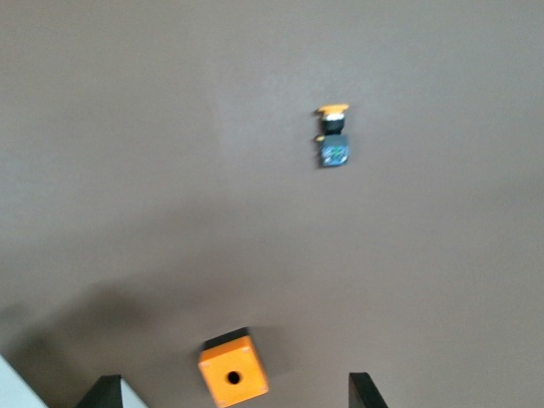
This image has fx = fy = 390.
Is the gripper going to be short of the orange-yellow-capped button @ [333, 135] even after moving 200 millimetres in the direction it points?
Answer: yes
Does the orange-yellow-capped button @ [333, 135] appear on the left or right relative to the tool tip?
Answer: right
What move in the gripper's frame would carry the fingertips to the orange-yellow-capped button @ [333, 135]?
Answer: 110 millimetres right / 158 millimetres up / 362 millimetres forward
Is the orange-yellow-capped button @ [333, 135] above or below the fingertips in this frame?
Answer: above
